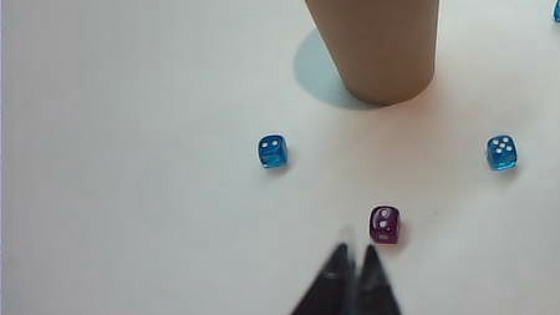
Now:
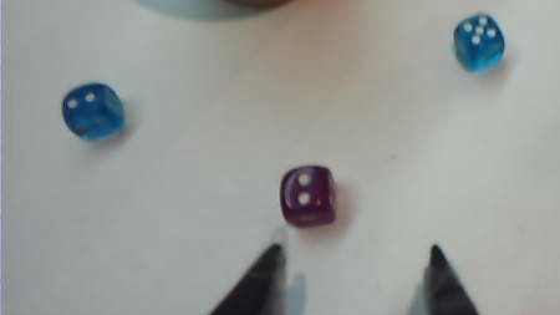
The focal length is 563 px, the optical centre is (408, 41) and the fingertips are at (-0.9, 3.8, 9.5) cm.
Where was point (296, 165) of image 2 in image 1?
[382, 204]
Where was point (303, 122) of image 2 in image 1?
[388, 180]
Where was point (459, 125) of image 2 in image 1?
[480, 201]
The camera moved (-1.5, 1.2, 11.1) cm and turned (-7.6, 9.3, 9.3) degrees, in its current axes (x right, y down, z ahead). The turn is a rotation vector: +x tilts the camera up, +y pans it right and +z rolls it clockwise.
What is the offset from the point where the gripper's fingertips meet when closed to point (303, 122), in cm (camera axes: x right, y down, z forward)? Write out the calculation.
Match in image 1: (388, 180)
Lens distortion: small, but there's too little parallax to triangulate reliably
Depth by eye ≈ 16.1 cm
Right of the camera = (x − centre x) × depth ÷ focal length = (303 − 408) × 16.1 ÷ 563 = -3.0 cm
Down from the camera = (y − centre y) × depth ÷ focal length = (122 − 41) × 16.1 ÷ 563 = 2.3 cm
From the fingertips = (right, down, depth) − fingertips = (-3.0, 2.3, 16.1) − (-0.9, 3.8, 9.5) = (-2.1, -1.5, 6.6) cm
Is that point where the fingertips would close? no
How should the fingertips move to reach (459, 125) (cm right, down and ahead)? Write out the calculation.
Match in image 1: (480, 201)
Lens distortion: small
With the camera's turn undone = (480, 201) rotated by (7.6, -9.3, -9.3) degrees = (406, 116)
Shift in x = 406 − 459 = -53 px
Pixels from centre = 406 − 408 = -2 px
Depth = (focal length × move right − pixels from centre × move ahead) ÷ shift = (563 × (-1.5) − (-2) × 11.1) ÷ (-53) = (-844.5 − (-22.2)) ÷ (-53) = -822.3 ÷ (-53) = 15.5 cm
Right of the camera = (x − centre x) × depth ÷ focal length = (459 − 408) × 15.5 ÷ 563 = 1.4 cm
Down from the camera = (y − centre y) × depth ÷ focal length = (125 − 41) × 15.5 ÷ 563 = 2.3 cm
From the fingertips = (right, down, depth) − fingertips = (1.4, 2.3, 15.5) − (-0.9, 3.8, 9.5) = (2.3, -1.5, 6.0) cm
Is that point where the fingertips would close? no
